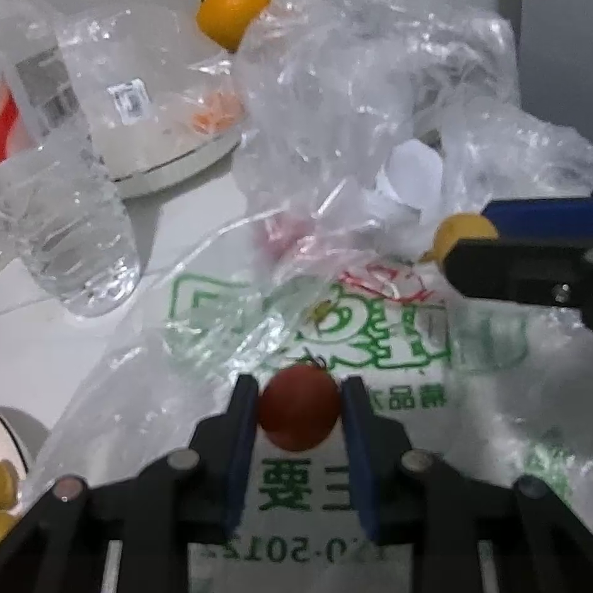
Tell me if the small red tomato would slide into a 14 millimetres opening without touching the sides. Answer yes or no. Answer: No
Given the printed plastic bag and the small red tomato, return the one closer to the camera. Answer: The small red tomato
